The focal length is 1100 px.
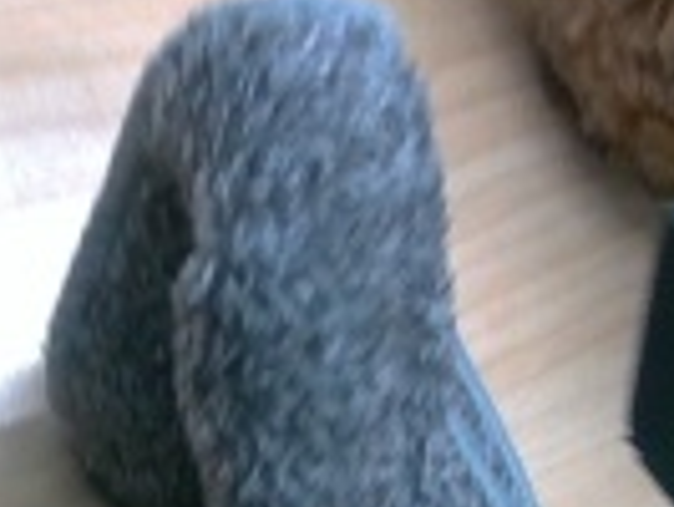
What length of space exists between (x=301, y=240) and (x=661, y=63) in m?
0.172

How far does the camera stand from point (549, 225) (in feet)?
0.820

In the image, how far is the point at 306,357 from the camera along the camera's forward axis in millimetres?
89

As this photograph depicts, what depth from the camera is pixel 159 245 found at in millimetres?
107

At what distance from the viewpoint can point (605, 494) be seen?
0.736 feet

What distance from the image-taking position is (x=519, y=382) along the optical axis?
0.738ft

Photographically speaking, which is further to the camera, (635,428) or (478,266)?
(478,266)

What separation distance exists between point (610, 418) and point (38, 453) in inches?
4.86

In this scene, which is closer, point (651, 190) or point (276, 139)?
point (276, 139)

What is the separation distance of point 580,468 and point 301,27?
155 millimetres

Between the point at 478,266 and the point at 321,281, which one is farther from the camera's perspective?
the point at 478,266

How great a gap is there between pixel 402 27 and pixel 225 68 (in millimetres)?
168

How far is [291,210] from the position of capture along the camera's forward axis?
0.290 ft

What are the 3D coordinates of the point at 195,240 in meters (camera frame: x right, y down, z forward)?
(-0.012, -0.001, 0.092)

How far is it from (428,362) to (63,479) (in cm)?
9.0

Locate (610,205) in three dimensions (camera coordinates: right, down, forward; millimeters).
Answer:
(62, -11, 264)

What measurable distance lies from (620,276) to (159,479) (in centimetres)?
14.1

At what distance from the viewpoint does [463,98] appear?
0.831 ft

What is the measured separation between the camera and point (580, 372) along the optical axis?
0.772 feet

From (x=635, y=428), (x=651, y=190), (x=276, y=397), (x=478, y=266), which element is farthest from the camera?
(x=651, y=190)

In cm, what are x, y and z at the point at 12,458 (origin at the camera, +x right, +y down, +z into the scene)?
(-4.9, 3.1, 16.2)

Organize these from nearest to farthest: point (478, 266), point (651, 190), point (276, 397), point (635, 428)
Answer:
point (276, 397)
point (635, 428)
point (478, 266)
point (651, 190)

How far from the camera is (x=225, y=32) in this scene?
0.090 metres
